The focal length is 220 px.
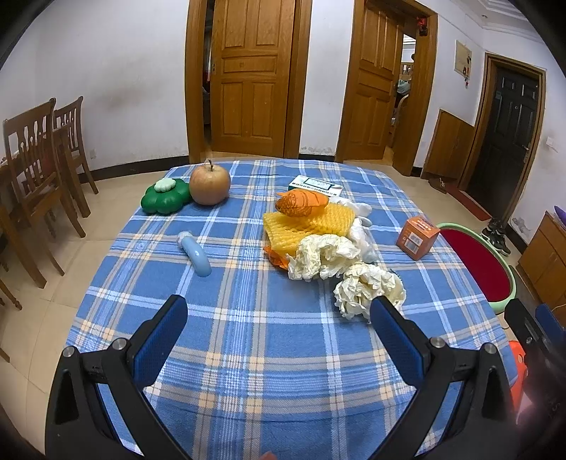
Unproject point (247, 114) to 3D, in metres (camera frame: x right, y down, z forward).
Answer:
(-0.321, -1.161, 1.867)

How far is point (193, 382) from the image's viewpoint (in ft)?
0.450

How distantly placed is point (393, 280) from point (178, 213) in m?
0.310

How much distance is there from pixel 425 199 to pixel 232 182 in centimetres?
197.7

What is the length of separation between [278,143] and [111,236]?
1.656 meters

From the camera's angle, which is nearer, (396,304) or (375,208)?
(396,304)

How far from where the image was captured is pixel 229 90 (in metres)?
1.734

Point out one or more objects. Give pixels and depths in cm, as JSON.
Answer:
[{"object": "blue plaid tablecloth", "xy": [248, 336], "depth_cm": 17.9}]

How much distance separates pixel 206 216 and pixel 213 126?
6.864 ft

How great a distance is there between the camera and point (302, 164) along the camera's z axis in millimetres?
486

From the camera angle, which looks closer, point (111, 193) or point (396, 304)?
point (396, 304)

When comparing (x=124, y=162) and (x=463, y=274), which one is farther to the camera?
(x=124, y=162)

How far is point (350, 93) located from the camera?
5.087 ft

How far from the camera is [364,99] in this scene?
1833 mm

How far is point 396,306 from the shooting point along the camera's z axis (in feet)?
0.574

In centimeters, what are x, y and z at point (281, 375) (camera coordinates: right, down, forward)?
(0.1, 11.6, 15.2)

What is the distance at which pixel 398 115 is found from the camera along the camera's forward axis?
247.9 centimetres

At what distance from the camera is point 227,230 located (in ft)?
0.967
